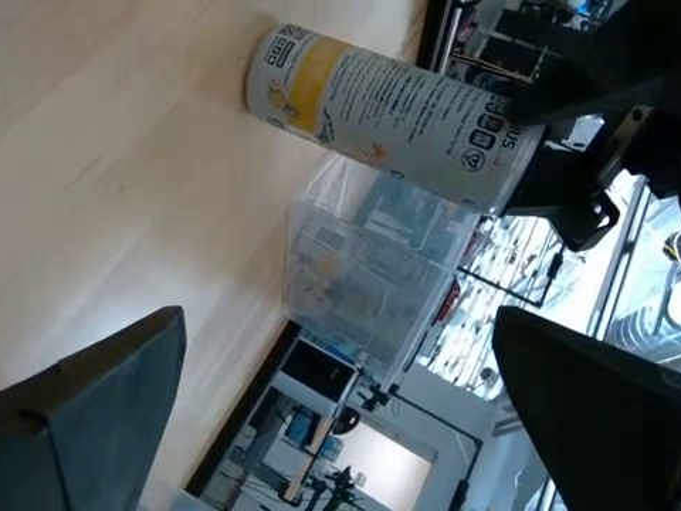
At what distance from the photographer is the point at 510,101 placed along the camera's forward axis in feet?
0.740

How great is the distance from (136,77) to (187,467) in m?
0.439

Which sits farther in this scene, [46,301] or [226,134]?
[226,134]

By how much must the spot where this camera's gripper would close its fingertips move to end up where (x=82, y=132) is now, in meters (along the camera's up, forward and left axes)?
(0.065, 0.057, 0.099)

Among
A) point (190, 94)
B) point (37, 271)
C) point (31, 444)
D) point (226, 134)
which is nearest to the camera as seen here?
point (31, 444)

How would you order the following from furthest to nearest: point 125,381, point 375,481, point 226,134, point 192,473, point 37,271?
point 375,481
point 192,473
point 226,134
point 37,271
point 125,381

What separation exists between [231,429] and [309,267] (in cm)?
24.1

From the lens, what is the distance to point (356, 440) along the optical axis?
444.6cm

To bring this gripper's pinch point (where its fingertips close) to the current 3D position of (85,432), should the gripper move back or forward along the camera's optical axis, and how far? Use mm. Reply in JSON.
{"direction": "back", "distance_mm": 46}

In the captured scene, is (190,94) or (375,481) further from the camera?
(375,481)

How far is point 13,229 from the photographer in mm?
156

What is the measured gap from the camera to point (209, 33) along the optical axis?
20.9 centimetres

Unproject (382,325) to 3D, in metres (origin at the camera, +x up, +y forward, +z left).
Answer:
(-0.066, 0.442, -0.038)

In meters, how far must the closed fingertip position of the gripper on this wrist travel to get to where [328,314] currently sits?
0.386

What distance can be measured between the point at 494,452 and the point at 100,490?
498.2 centimetres

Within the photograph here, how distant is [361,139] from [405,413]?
4.743 m

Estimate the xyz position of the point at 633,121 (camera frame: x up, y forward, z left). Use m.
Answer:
(0.069, 0.249, -0.150)

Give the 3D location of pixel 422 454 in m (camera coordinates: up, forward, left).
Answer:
(-1.942, 4.571, -0.781)

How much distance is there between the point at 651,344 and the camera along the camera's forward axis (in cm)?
372.2

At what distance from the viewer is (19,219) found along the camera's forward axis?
156mm

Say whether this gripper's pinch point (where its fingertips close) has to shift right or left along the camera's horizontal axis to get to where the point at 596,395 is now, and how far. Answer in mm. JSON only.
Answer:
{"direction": "right", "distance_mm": 44}

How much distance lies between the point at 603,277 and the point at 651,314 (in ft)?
2.126

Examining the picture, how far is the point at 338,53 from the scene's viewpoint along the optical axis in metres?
0.238

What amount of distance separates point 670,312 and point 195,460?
13.379 feet

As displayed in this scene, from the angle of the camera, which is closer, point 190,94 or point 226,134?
point 190,94

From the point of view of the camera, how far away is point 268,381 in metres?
0.594

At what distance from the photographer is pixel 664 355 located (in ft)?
12.274
